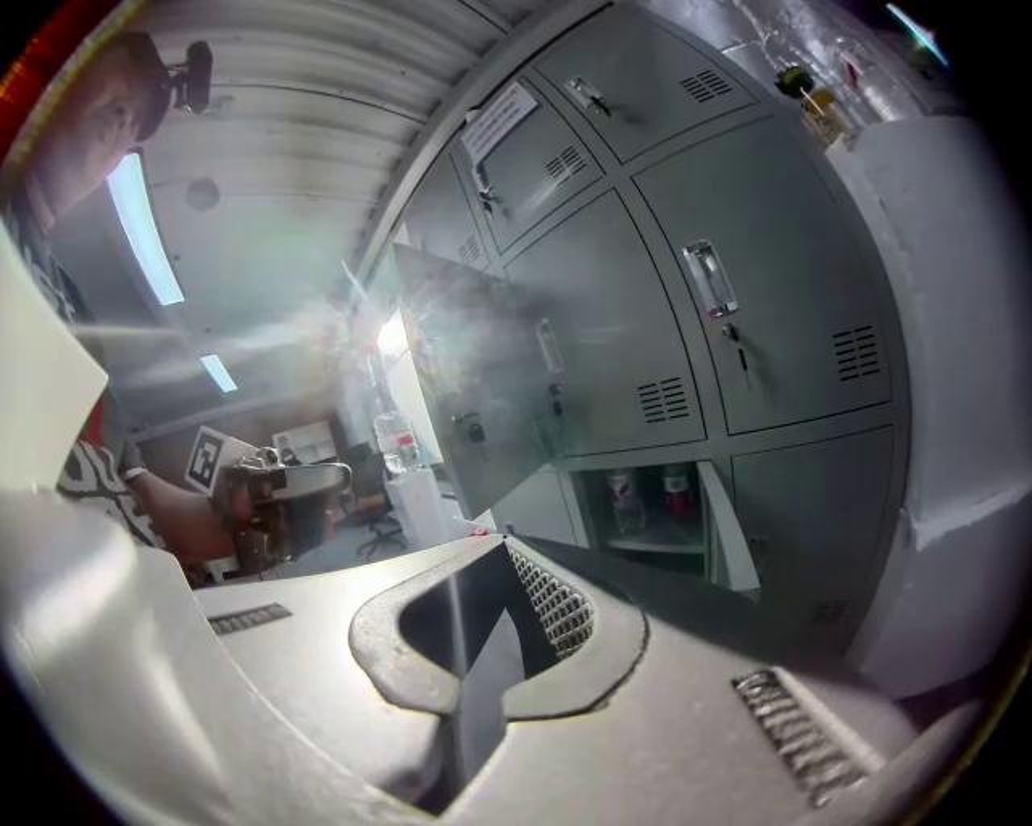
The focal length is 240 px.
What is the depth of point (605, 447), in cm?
42.2
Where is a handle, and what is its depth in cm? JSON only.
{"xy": [707, 271], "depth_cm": 25.0}
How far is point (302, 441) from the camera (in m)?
3.407
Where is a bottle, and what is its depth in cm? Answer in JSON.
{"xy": [395, 438], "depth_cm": 159.2}
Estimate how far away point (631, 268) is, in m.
0.318
